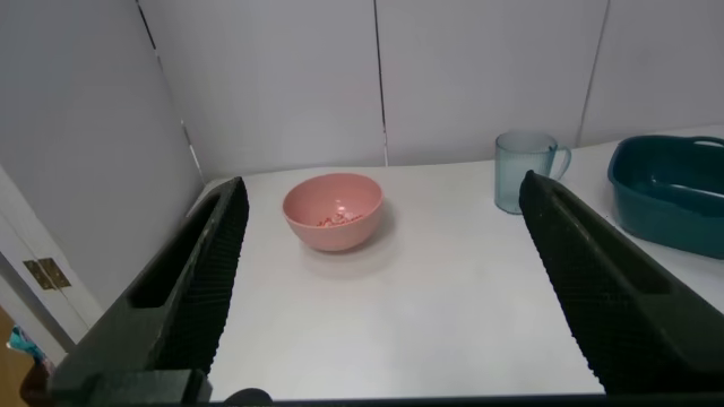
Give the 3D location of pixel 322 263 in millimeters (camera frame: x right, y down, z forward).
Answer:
(-46, 88, 523)

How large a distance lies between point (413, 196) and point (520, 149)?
18.9 centimetres

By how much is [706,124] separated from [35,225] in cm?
112.7

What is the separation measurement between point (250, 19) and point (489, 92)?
0.46 meters

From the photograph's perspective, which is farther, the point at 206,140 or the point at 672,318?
the point at 206,140

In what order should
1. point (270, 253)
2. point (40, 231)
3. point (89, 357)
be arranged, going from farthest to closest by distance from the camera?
1. point (270, 253)
2. point (40, 231)
3. point (89, 357)

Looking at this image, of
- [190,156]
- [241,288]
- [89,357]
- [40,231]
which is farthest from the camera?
[190,156]

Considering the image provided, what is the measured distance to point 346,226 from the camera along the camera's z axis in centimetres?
47.8

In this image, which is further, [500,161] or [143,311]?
[500,161]

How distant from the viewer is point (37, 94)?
1.293ft

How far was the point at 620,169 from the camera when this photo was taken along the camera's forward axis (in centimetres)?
53.0

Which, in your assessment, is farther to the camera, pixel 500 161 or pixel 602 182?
pixel 602 182

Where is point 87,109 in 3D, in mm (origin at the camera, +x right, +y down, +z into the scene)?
(-346, -121, 468)

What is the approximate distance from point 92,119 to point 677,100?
101.3cm

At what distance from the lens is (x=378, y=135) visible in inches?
29.69

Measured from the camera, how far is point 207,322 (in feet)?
0.28

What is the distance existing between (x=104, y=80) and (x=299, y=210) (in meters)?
0.33

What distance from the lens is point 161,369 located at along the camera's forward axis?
0.07m

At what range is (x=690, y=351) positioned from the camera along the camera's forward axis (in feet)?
0.21

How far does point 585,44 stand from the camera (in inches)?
26.06

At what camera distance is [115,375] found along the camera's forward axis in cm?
6.1

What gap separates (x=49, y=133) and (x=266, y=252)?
300 millimetres

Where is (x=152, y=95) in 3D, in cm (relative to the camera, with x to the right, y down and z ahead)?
(-35.6, -18.7, 63.6)
